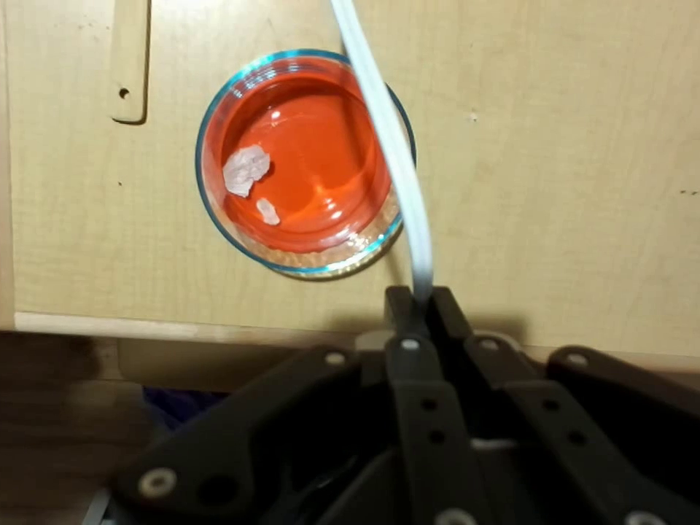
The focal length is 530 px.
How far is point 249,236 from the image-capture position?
1.437 feet

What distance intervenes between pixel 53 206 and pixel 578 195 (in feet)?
1.502

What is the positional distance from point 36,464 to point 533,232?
139.7cm

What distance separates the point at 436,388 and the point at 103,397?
141.8 cm

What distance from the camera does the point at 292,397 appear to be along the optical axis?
0.106 m

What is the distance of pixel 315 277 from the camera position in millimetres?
463

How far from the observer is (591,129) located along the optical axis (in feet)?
1.615

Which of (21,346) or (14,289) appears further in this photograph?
(21,346)

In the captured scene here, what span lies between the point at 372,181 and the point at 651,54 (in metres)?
0.273

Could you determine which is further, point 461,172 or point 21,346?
point 21,346

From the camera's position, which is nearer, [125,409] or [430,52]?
[430,52]

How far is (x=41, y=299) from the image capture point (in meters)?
0.431

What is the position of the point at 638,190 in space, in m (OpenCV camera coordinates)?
(0.269, -0.067, 0.518)

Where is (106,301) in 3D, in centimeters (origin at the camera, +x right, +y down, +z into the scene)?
(-20.5, 3.3, 43.9)

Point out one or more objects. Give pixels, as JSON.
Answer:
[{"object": "pale cable", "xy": [393, 138]}]

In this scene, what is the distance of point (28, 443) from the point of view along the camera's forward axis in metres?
1.321

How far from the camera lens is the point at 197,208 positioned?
1.444 feet

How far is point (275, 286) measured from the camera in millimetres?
460
